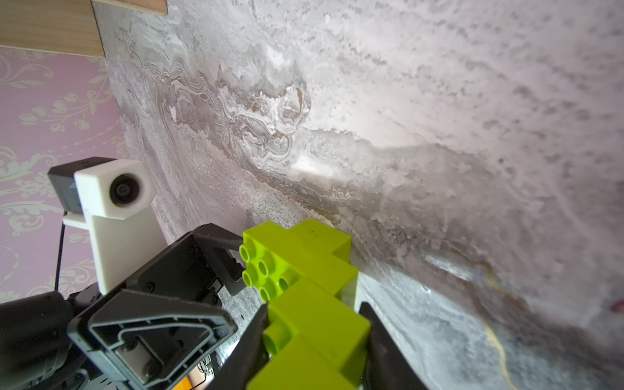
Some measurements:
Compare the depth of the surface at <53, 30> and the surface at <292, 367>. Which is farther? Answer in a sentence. I'd go with the surface at <53, 30>.
